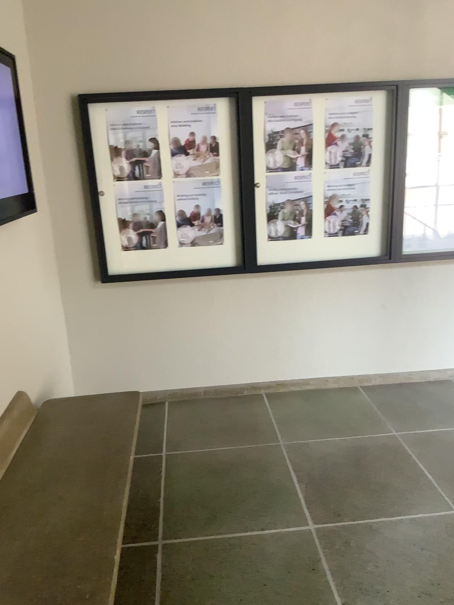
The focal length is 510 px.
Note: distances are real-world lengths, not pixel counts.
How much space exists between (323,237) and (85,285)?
5.21 ft

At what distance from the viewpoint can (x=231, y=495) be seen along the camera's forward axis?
2.53 metres

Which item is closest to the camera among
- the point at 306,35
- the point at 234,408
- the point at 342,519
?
the point at 342,519

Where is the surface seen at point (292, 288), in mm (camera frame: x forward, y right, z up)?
(3467, 440, 96)

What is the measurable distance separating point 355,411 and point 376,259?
1.02 meters

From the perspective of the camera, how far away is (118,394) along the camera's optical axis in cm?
271

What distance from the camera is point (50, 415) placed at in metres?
2.45

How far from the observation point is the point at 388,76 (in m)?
3.13

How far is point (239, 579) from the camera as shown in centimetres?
204

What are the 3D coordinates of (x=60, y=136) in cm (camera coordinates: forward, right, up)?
(306, -99, 99)

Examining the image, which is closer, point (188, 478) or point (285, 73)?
point (188, 478)

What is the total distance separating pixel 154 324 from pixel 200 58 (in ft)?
5.48

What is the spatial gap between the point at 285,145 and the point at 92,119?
1.18 m

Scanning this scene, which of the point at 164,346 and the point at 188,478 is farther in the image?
the point at 164,346

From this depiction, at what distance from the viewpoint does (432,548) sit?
2154 millimetres

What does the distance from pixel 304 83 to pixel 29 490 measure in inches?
104

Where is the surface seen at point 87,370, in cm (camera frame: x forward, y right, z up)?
(349, -95, -46)

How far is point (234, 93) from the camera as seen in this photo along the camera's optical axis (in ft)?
10.1

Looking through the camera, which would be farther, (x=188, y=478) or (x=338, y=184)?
(x=338, y=184)

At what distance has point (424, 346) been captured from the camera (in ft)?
12.0

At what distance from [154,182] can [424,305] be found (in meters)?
2.01

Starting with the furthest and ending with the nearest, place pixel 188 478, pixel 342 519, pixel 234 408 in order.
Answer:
pixel 234 408 > pixel 188 478 > pixel 342 519

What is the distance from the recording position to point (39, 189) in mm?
3086
